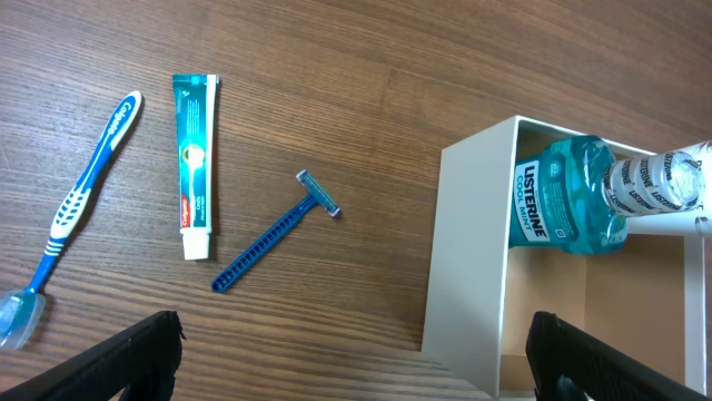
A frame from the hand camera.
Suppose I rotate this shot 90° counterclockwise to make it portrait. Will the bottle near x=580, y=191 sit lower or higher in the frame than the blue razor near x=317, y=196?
higher
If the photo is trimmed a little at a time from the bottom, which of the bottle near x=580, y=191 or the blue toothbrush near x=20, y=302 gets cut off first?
the blue toothbrush
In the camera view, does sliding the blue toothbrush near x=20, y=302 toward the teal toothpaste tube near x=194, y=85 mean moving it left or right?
right
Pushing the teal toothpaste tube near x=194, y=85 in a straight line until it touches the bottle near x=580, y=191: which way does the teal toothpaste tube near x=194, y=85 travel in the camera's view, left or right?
right
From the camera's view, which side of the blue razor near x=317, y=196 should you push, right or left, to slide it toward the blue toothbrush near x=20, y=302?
right
